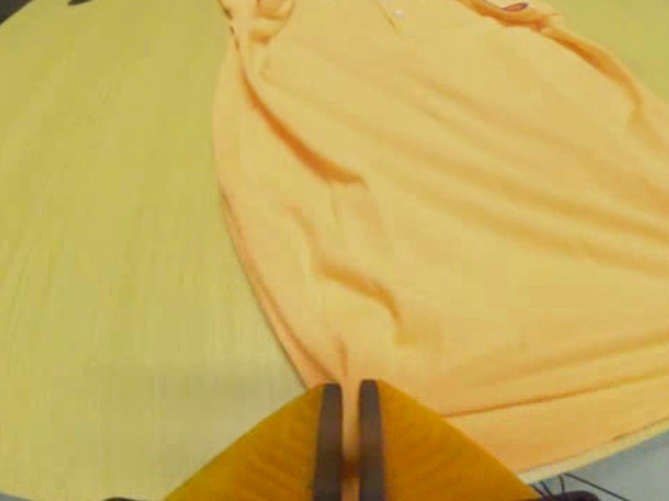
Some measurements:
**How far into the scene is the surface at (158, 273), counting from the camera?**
Around 19.4 cm.

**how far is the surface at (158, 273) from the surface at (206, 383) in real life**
Around 6.3 cm.

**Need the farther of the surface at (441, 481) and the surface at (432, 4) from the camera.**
I'd go with the surface at (432, 4).

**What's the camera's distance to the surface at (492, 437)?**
I'd estimate 14.3 cm.

